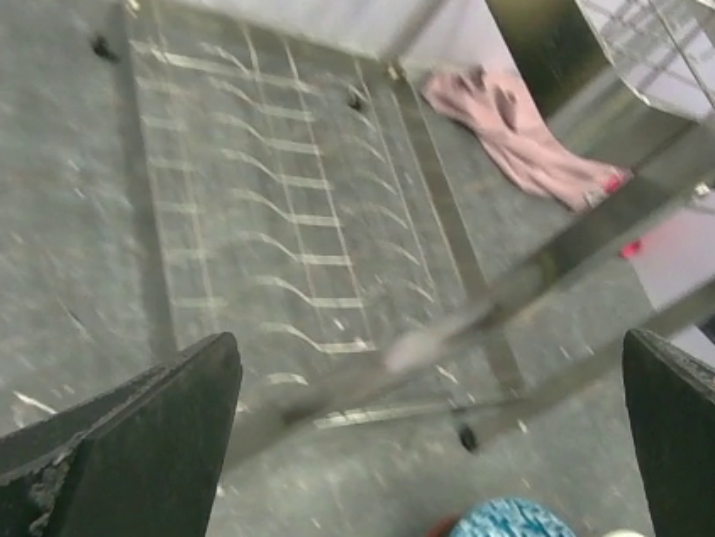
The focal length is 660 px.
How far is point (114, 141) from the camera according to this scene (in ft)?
1.782

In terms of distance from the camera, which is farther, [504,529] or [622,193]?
[504,529]

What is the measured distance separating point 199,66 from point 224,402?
55.0 centimetres

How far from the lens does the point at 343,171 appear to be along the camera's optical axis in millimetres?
667

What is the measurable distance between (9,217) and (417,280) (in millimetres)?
344

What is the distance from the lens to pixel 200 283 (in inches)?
20.44

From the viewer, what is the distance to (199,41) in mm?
651

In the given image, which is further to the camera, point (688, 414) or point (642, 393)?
point (642, 393)

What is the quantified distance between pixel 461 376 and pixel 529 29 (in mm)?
435

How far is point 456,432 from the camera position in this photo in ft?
1.886

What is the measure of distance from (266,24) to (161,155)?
0.220 meters

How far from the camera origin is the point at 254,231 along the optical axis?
571 millimetres

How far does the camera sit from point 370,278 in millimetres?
613

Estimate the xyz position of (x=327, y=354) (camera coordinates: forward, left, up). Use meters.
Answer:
(0.547, 0.023, -0.070)

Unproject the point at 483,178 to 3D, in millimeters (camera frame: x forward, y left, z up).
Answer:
(796, -155, 110)

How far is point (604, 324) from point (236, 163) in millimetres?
474

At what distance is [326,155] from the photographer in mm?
666

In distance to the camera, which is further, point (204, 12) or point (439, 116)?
point (439, 116)

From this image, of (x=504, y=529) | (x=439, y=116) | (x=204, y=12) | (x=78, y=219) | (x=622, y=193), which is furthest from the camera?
(x=439, y=116)

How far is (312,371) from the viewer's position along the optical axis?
1.741ft

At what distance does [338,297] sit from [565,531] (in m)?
0.263

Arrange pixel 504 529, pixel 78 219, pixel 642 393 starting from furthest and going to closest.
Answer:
pixel 78 219 > pixel 504 529 > pixel 642 393

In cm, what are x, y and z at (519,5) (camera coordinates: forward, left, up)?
(22.3, -5.6, 9.2)
